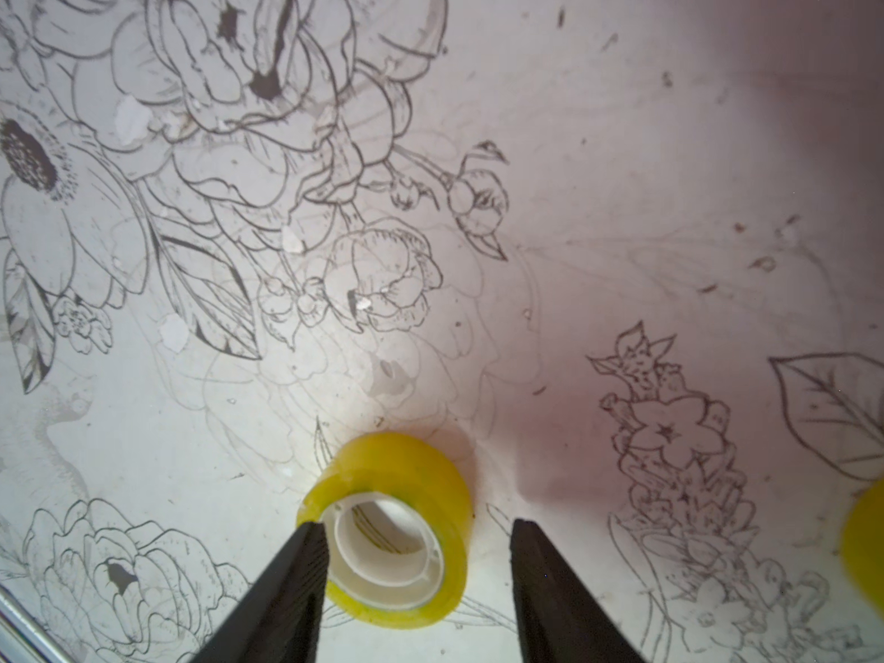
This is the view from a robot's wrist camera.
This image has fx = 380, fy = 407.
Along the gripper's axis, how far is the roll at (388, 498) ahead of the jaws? Approximately 0.6 cm.
